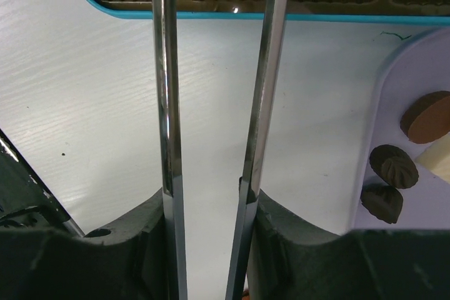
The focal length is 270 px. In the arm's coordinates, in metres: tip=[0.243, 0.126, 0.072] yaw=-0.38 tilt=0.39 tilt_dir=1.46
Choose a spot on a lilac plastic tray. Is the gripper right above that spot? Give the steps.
Lilac plastic tray: pixel (434, 65)
Spot straight below the gripper: (220, 130)
Error right in the picture ≈ 0.129 m
Error up in the picture ≈ 0.054 m
Picture right, in the arm's axes = (cos(yaw), sin(yaw)) = (cos(-0.38), sin(-0.38)) = (0.929, -0.371)
Picture up, in the arm's axes = (-sin(yaw), cos(yaw)) = (0.371, 0.929)
Move = error right * picture right + error up * picture up = 0.129 * (0.929, -0.371) + 0.054 * (0.371, 0.929) = (0.140, 0.002) m
New position = tip + move = (0.243, 0.126) + (0.140, 0.002) = (0.383, 0.128) m
Length of the move = sqrt(0.140^2 + 0.002^2) = 0.140 m
Lined up (within 0.02 m)? 0.140 >= 0.02, so no
